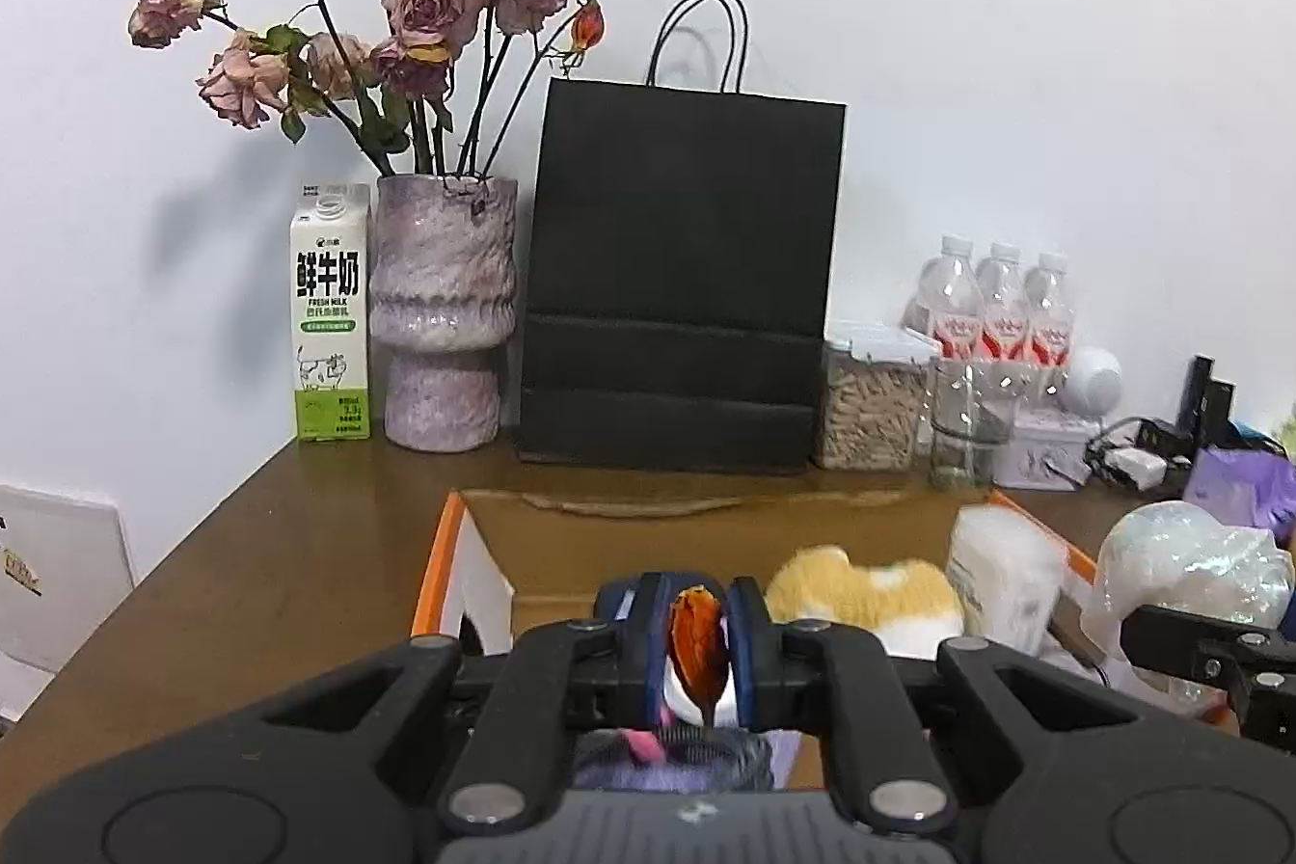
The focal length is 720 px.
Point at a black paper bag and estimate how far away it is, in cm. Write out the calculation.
Pixel: (677, 289)
Edge pixels: (662, 471), (692, 90)
Apparent size = √((692 − 662)² + (471 − 90)²) = 382 px
Real size ≈ 33.4 cm
Depth = focal length × real size / apparent size = 720 × 33.4 / 382 = 63.0 cm
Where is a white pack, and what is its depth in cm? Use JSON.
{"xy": [1004, 570], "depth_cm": 33.5}
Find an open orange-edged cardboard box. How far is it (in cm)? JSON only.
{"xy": [439, 570], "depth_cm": 29.1}
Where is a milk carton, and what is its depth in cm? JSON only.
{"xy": [330, 318], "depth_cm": 59.1}
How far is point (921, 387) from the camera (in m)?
0.654
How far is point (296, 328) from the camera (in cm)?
58.3
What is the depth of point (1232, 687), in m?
0.140
